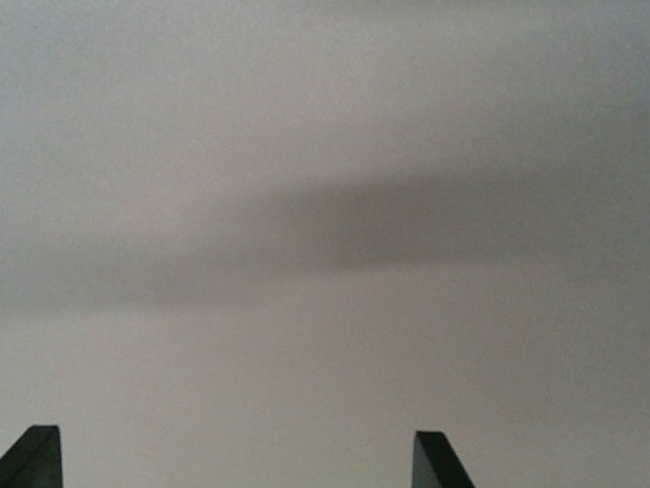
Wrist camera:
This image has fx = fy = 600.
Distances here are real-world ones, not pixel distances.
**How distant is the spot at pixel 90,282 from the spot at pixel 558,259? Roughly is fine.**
202 mm.

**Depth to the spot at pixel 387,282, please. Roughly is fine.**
261 mm.

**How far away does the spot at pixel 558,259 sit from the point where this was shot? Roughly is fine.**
254 mm.

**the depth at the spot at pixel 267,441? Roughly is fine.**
310 mm.

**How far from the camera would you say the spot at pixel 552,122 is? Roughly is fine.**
225 mm.

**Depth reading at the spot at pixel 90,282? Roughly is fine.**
262 mm.

